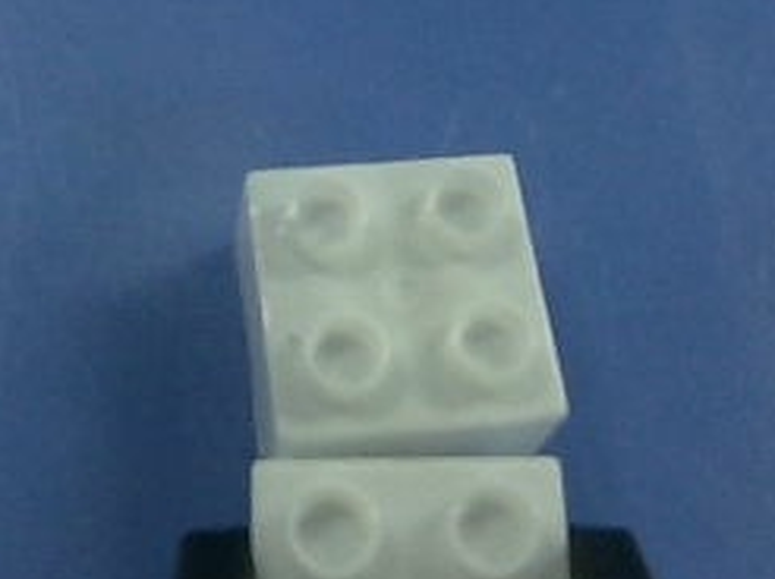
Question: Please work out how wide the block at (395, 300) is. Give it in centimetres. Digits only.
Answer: 3.3

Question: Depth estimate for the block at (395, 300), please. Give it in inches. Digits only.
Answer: 6.4

